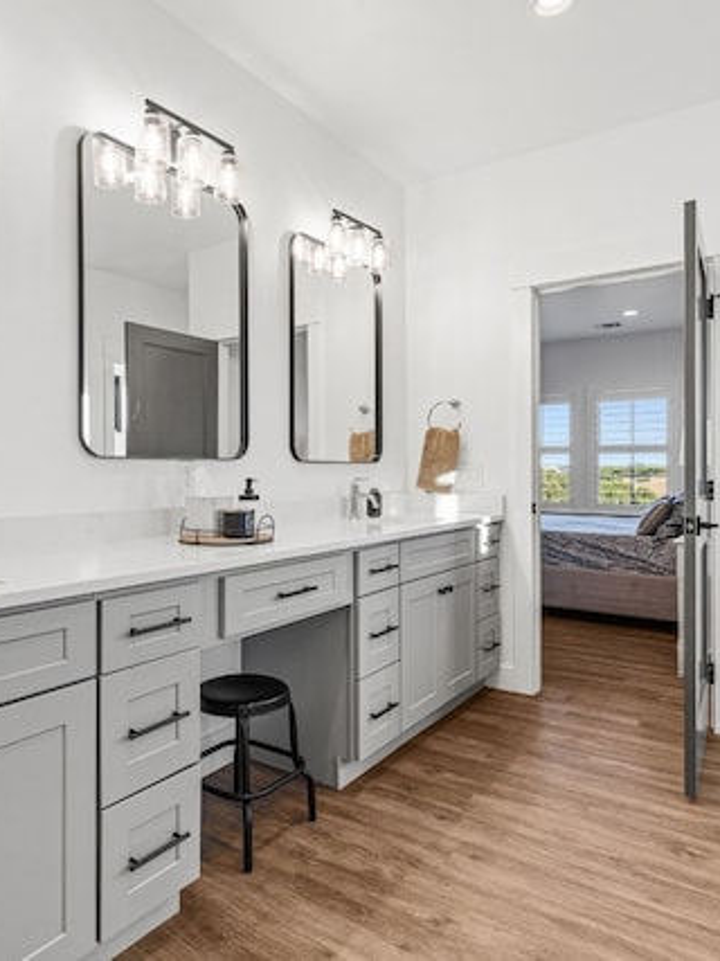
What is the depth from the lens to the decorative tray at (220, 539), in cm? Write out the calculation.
Edge pixels: (178, 536), (274, 529)
Real span across the line of sight: about 31.3 cm
Apparent span = sqrt((274 - 178)^2 + (536 - 529)^2) = 96 px
Focal length: about 690 px
Distance = focal length * real span / apparent span = 690 * 31.3 / 96 = 225.0 cm
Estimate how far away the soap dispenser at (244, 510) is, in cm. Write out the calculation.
Edge pixels: (246, 478), (242, 539)
Real span across the line of sight: about 19.9 cm
Apparent span = sqrt((246 - 242)^2 + (539 - 478)^2) = 61 px
Distance = focal length * real span / apparent span = 690 * 19.9 / 61 = 225.1 cm
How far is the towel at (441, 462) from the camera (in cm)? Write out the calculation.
Edge pixels: (443, 426), (433, 491)
Real span across the line of sight: about 34.9 cm
Apparent span = sqrt((443 - 433)^2 + (491 - 426)^2) = 66 px
Distance = focal length * real span / apparent span = 690 * 34.9 / 66 = 364.9 cm
